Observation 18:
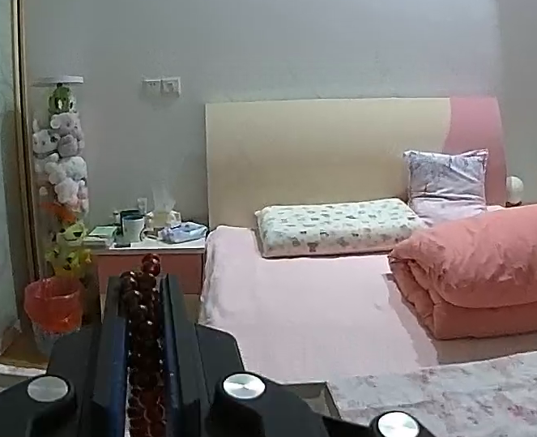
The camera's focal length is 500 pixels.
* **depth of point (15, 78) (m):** 2.1
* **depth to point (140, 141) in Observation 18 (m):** 2.2
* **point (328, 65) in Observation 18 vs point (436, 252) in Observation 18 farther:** point (328, 65) in Observation 18
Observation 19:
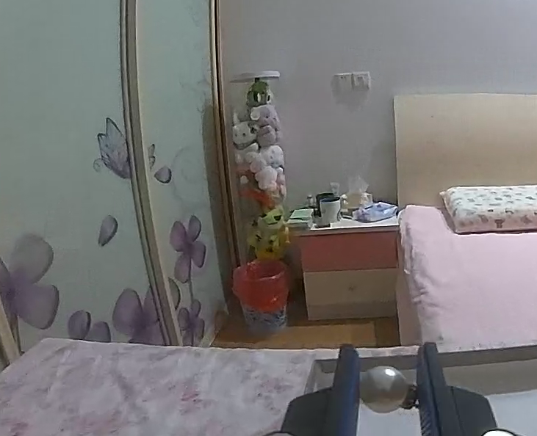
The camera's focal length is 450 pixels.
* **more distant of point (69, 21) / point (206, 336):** point (206, 336)
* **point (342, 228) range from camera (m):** 2.0
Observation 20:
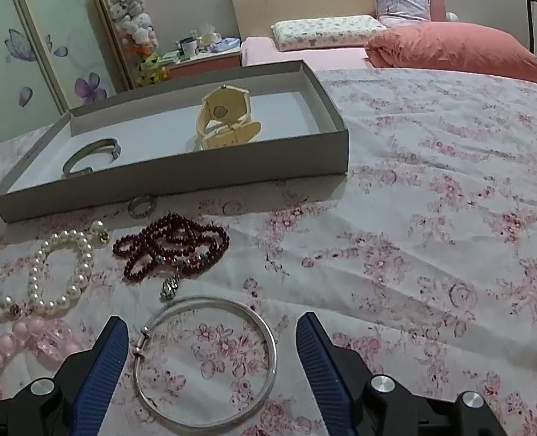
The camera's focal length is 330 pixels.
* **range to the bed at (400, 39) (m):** 1.0
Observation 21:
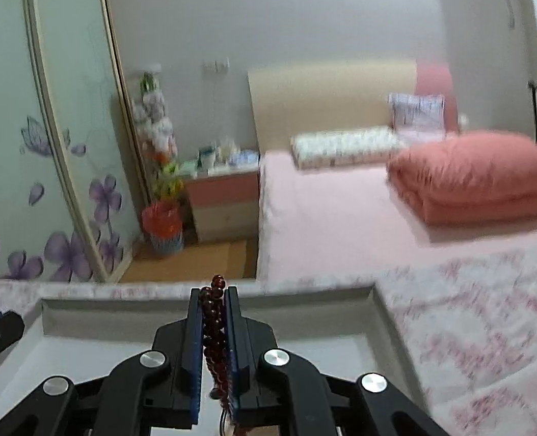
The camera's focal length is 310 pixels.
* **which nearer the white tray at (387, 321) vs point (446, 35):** white tray at (387, 321)
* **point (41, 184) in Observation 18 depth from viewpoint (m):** 2.0
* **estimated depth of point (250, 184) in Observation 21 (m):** 1.8
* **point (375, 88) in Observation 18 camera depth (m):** 2.3
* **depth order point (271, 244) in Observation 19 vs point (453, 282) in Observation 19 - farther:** point (271, 244) in Observation 19
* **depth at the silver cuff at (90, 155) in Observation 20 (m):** 0.3
